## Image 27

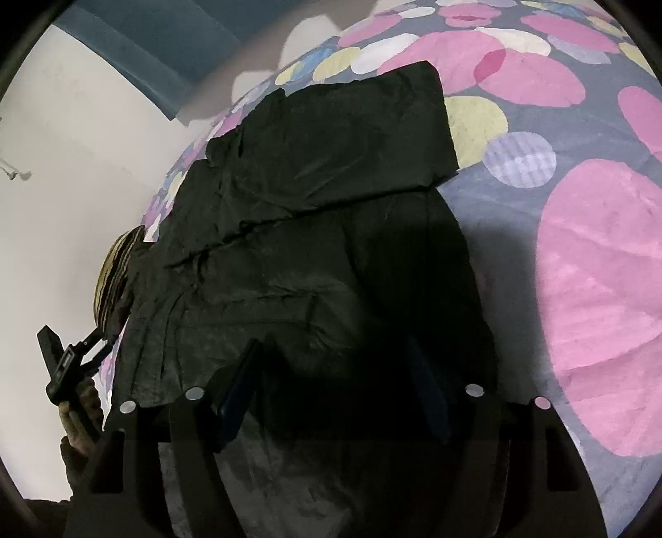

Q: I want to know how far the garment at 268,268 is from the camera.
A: 15.4 cm
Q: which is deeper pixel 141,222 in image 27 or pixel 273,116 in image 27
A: pixel 141,222 in image 27
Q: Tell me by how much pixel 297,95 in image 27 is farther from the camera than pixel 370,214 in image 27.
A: 13.1 cm
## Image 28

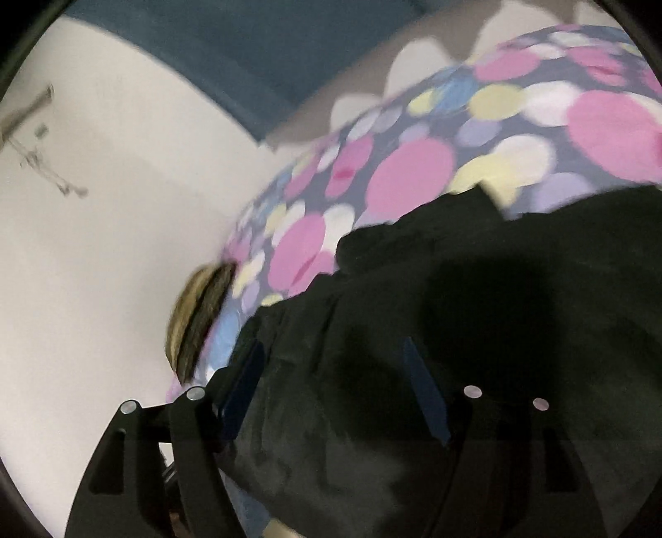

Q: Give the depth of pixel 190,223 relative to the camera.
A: 108.7 cm
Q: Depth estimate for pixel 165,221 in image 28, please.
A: 99.2 cm
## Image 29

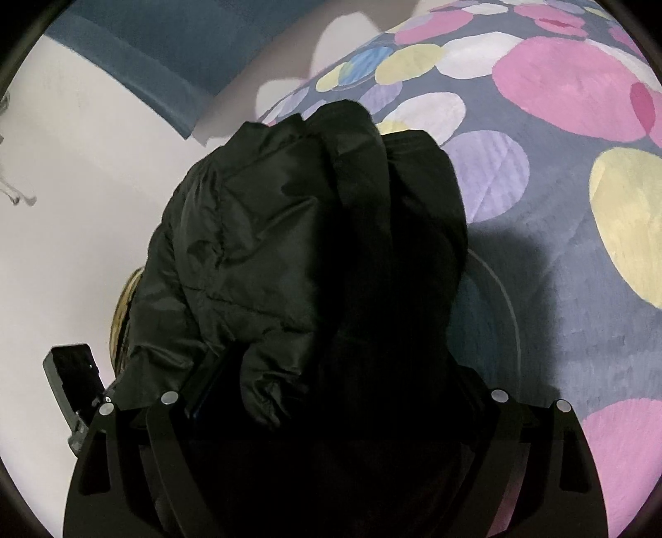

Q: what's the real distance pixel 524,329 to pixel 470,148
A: 11.9 cm
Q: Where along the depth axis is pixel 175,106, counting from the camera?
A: 50.4 cm
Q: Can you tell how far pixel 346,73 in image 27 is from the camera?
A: 28.1 cm
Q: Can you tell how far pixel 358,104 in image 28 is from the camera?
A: 63.5 cm
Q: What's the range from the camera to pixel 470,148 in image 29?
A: 13.5 cm
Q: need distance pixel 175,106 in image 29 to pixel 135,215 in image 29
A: 68.9 cm
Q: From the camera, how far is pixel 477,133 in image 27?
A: 13.3 cm
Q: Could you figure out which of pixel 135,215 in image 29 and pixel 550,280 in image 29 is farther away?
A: pixel 135,215 in image 29
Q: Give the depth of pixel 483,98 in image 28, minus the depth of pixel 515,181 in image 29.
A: 17.2 cm
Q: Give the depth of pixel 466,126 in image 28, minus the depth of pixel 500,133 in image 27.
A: 17.3 cm
